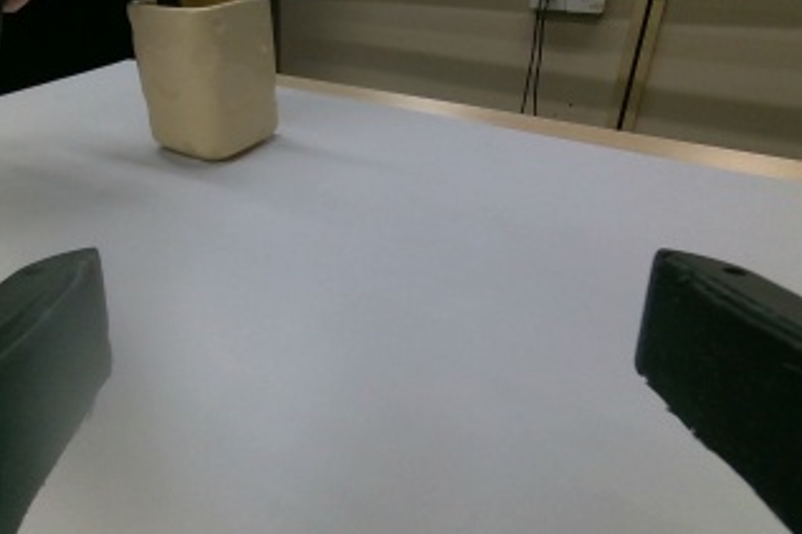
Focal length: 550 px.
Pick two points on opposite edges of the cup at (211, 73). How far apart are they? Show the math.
Actual size ~ 9.7 cm
Edge pixels: (143, 85), (275, 62)
Apparent size = sqrt((275 - 143)**2 + (85 - 62)**2) = 134 px
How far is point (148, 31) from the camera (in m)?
0.371
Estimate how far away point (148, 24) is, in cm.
36.7
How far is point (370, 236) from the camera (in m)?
0.311
